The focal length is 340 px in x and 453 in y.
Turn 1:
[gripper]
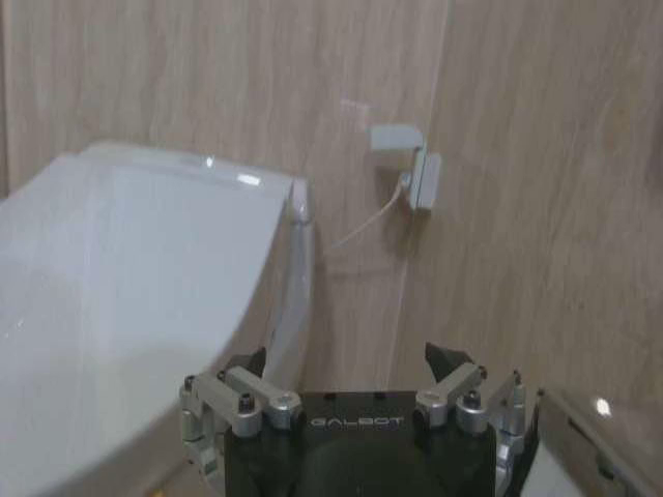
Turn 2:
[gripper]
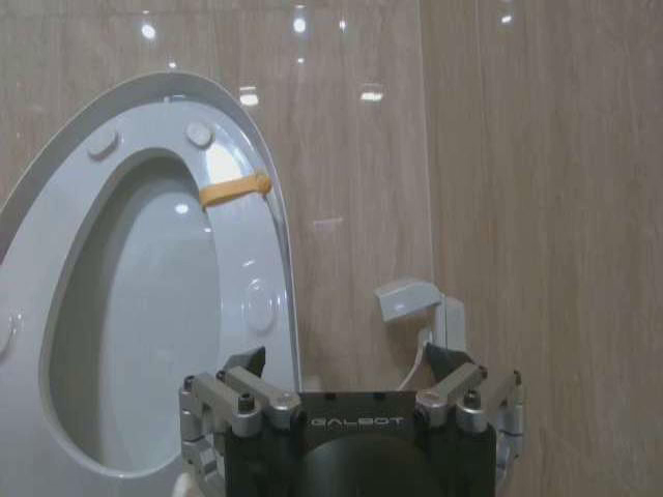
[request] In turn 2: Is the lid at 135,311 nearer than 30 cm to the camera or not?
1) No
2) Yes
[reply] 1
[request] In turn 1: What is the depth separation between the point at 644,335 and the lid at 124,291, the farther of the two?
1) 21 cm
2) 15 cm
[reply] 2
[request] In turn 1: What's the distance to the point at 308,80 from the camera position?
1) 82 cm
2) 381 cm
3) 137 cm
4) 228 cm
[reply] 1
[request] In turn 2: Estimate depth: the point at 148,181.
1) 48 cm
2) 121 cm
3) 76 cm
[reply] 1
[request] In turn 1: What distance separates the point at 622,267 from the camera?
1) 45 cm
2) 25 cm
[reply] 2
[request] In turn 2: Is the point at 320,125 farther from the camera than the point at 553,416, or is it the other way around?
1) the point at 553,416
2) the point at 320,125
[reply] 2
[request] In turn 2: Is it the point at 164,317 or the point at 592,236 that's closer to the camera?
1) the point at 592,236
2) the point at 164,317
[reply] 1
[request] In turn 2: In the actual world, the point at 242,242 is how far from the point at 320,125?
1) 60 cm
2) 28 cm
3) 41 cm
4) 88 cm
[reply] 3
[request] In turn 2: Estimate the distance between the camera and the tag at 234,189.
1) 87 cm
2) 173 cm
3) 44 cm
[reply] 3
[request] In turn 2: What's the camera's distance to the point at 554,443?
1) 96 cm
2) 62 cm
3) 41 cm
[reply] 3
